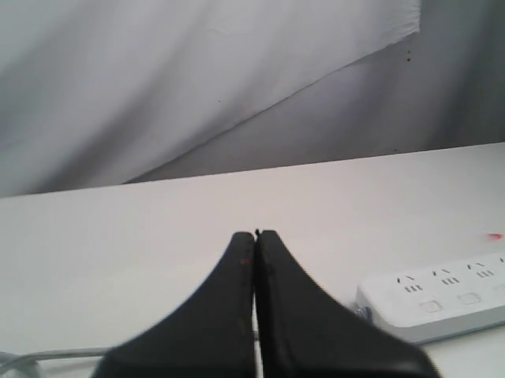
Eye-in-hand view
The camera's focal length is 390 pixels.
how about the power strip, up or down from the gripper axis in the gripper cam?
down
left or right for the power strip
right
